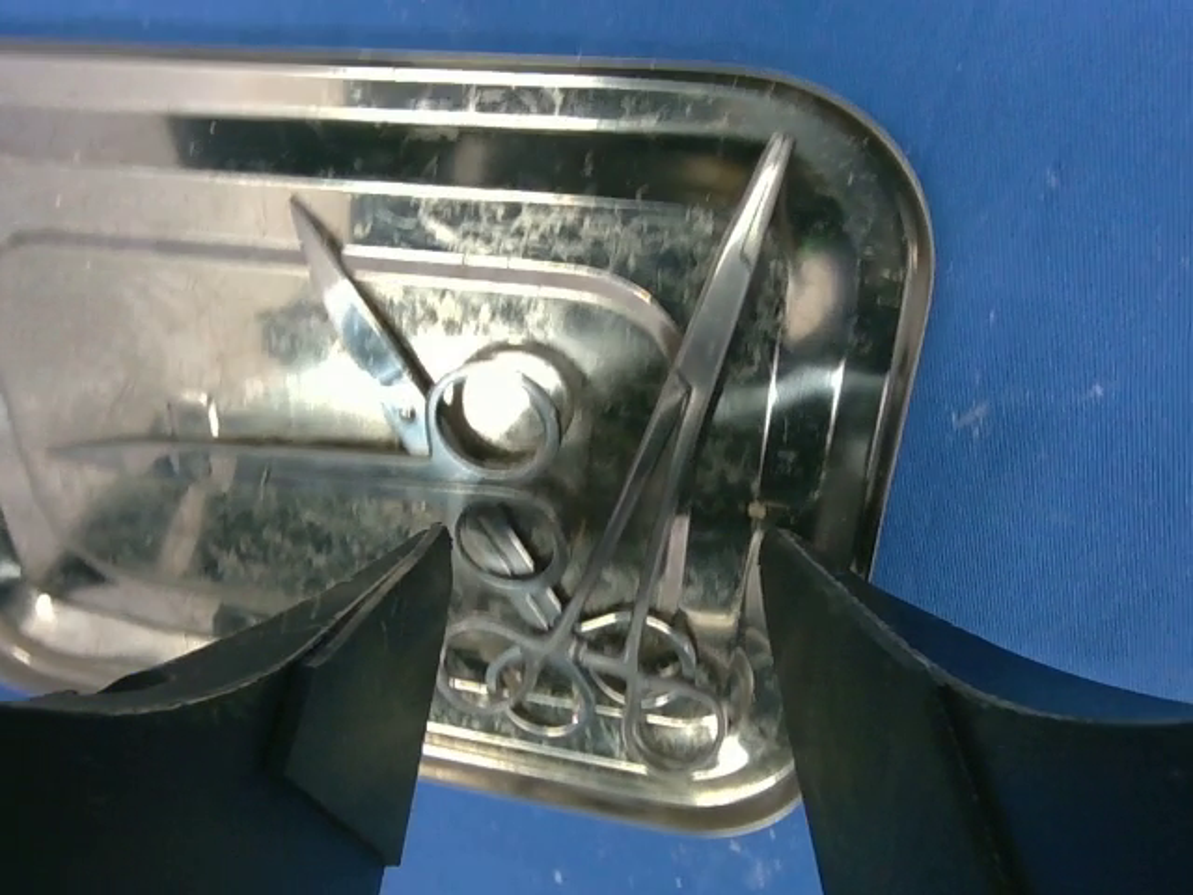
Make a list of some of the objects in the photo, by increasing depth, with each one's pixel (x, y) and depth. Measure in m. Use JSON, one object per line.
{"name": "silver surgical scissors", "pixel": [670, 442], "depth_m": 0.149}
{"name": "silver metal tray", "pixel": [153, 273], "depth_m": 0.159}
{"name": "silver surgical scissors", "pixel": [433, 470], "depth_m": 0.163}

